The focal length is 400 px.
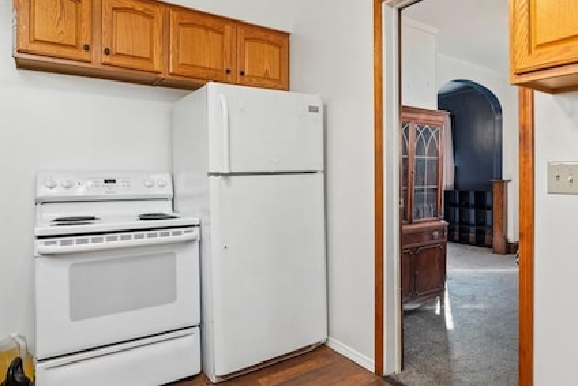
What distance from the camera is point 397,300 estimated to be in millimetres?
2422

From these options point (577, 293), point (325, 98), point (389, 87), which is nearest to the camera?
point (577, 293)

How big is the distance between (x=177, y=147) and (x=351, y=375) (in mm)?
1859

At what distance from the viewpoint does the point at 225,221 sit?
7.84 feet

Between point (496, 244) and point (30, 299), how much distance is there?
19.4 ft

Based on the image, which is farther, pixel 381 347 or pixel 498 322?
pixel 498 322

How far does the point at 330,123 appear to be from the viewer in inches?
110

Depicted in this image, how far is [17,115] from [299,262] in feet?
6.34

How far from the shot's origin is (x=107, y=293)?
7.28 ft

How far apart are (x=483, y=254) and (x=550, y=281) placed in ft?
15.9

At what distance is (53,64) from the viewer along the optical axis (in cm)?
244

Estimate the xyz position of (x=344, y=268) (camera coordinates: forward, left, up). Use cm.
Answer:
(271, -39, -51)

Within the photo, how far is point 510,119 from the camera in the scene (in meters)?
6.14

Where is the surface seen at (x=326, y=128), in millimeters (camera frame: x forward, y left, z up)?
(2825, -277, 458)

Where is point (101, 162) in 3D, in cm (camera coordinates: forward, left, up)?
(276, 122, 20)

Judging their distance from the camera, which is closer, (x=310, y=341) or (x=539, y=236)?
(x=539, y=236)

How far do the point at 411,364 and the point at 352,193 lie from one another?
1.16 m

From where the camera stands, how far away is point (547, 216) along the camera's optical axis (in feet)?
5.06

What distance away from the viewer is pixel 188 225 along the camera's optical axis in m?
2.43

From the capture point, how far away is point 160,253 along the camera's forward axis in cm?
235

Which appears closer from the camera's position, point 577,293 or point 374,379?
point 577,293

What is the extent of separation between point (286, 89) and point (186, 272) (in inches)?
62.5

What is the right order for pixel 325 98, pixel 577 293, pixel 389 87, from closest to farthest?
pixel 577 293, pixel 389 87, pixel 325 98
